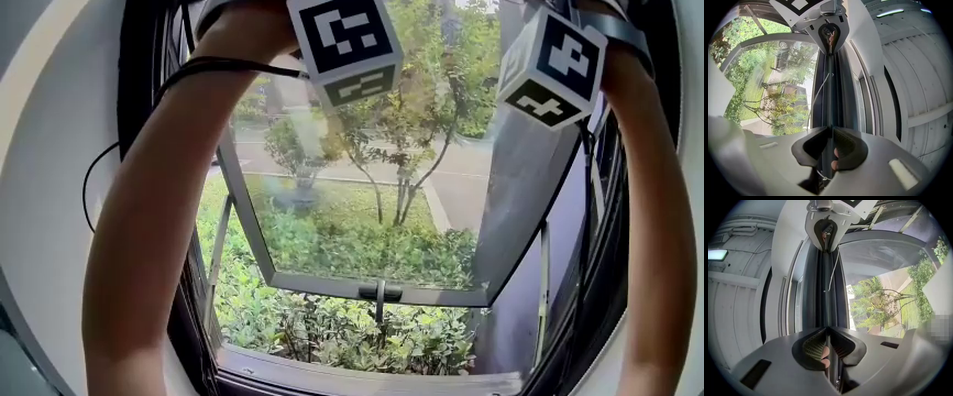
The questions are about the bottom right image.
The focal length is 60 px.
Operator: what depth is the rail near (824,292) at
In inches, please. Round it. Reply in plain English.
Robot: The range from the camera to the rail near (824,292) is 5 inches.
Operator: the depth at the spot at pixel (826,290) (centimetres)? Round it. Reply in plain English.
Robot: The spot at pixel (826,290) lies at roughly 13 centimetres from the camera.
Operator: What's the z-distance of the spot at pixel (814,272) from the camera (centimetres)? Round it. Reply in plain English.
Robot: The distance between the lens and the spot at pixel (814,272) is 14 centimetres.
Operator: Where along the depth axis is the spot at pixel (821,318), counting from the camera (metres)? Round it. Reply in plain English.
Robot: The spot at pixel (821,318) is at a depth of 0.12 metres.
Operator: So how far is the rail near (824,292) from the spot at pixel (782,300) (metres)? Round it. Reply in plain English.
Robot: Between the rail near (824,292) and the spot at pixel (782,300), the distance is 0.72 metres.
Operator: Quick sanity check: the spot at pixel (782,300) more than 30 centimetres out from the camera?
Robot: yep
